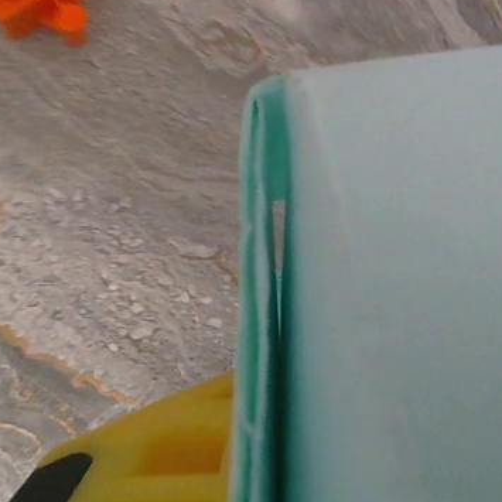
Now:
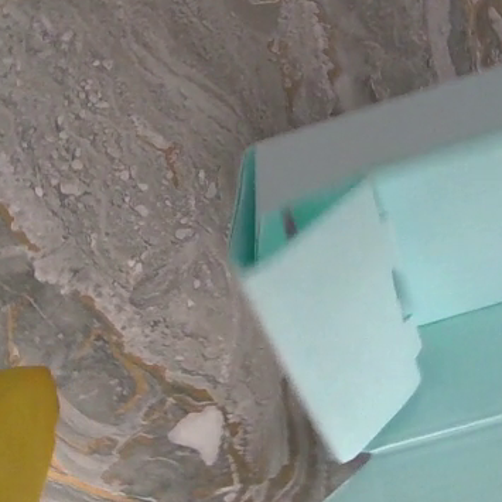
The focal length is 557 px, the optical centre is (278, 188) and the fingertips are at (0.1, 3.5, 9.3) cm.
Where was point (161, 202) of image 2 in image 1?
[230, 307]
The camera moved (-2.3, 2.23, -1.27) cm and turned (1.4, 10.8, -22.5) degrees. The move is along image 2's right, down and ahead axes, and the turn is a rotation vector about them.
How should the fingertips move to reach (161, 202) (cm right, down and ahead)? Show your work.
Same point in image 1: (230, 307)
Lens distortion: small
With the camera's turn undone = (230, 307) rotated by (-1.4, -10.8, 22.5) degrees = (76, 277)
Shift in x = 76 - 161 = -85 px
Pixels from centre = 76 - 278 = -202 px
Depth = (focal length × move right - pixels from centre × move ahead) / shift = (557 × (-2.3) - (-202) × (-1.27)) / (-85) = (-1281.1 - 256.54) / (-85) = -1537.64 / (-85) = 18.1 cm
Right of the camera = (x - centre x) × depth / focal length = (161 - 278) × 18.1 / 557 = -3.8 cm
Down from the camera = (y - centre y) × depth / focal length = (202 - 188) × 18.1 / 557 = 0.5 cm
Offset = (right, down, depth) - fingertips = (-3.8, 0.5, 18.1) - (0.1, 3.5, 9.3) = (-3.9, -3.0, 8.8) cm
If I closed now, would that point be between the fingertips? no
